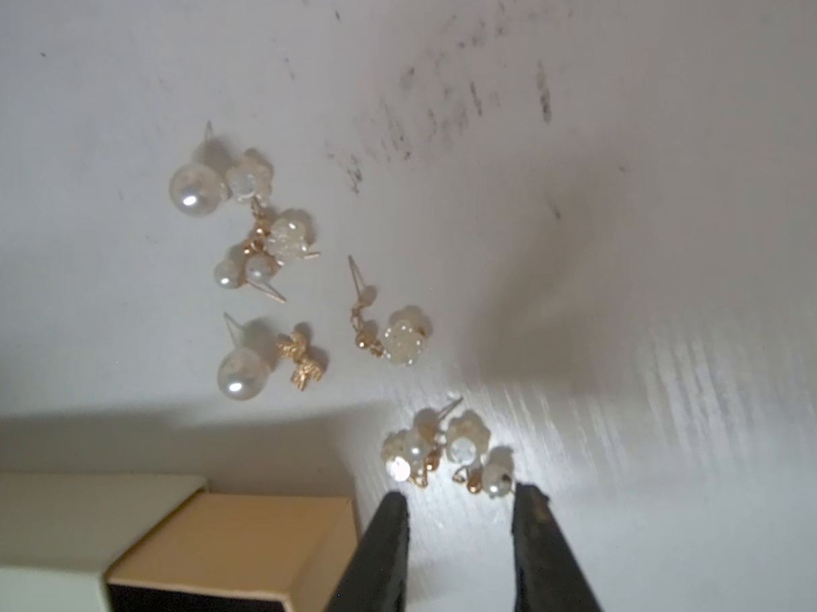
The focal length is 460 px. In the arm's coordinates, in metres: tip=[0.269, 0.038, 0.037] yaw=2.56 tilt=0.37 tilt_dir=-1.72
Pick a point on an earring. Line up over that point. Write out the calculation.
Earring: pixel (399, 345)
Spot straight below the gripper: (464, 448)
Gap right in the image ≈ -0.018 m
Gap up in the image ≈ 0.027 m
Image right, in the arm's axes = (cos(yaw), sin(yaw)) = (cos(2.56), sin(2.56)) = (-0.836, 0.549)
Image up, in the arm's axes = (-sin(yaw), cos(yaw)) = (-0.549, -0.836)
Move = gap right · image right + gap up · image up = -0.018 · (-0.836, 0.549) + 0.027 · (-0.549, -0.836) = (0.000, -0.032) m
Target = tip + move = (0.269, 0.038) + (0.000, -0.032) = (0.269, 0.006) m
Length of the move = √(0.000² + (-0.032)²) = 0.032 m
Lined up before the move (within 0.02 m)? 0.032 ≥ 0.02, so no
